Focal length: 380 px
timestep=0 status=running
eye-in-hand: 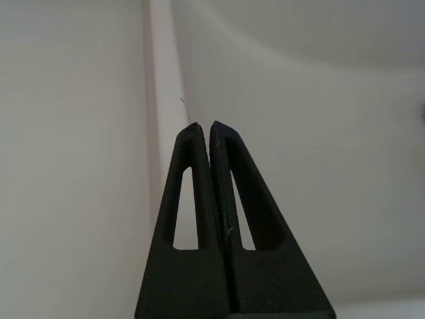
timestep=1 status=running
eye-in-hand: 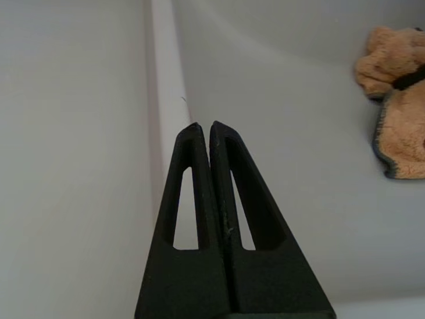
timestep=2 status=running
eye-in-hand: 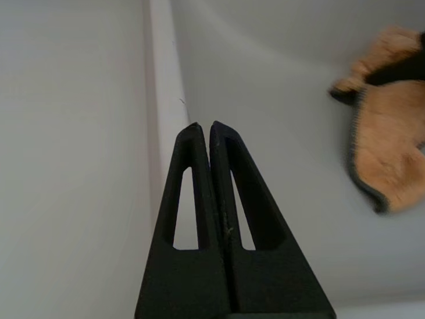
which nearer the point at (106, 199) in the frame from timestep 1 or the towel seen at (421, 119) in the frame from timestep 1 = the point at (106, 199) in the frame from timestep 1
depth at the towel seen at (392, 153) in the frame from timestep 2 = 324 mm
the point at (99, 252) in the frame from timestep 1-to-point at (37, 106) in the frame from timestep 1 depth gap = 67 mm
